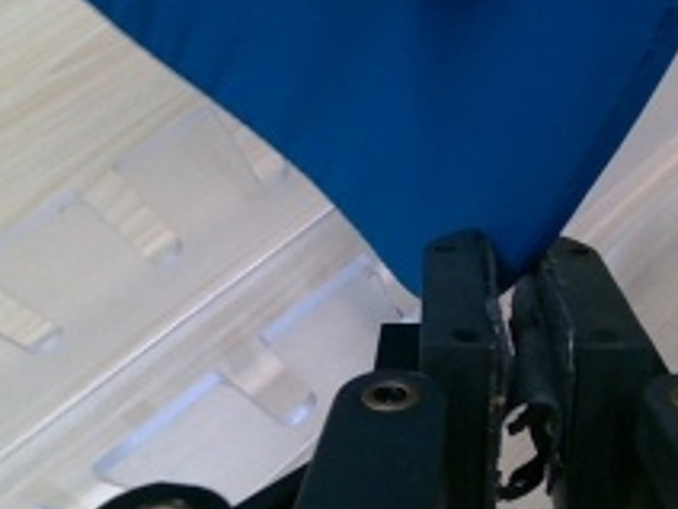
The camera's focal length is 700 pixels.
Pixel (97, 216) vs the blue fabric seen at (442, 78): is the first one nearer the camera? no
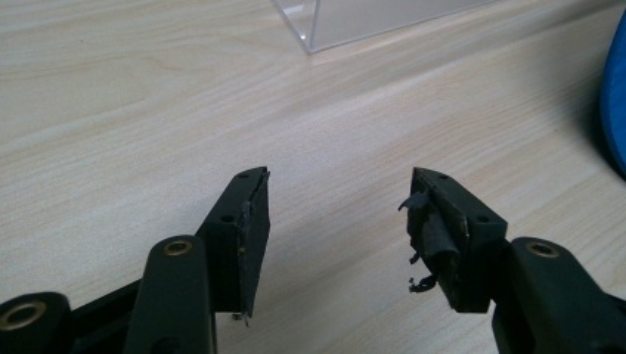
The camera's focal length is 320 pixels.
Pixel (513, 47) vs pixel (487, 151): is the first one nearer the camera? no
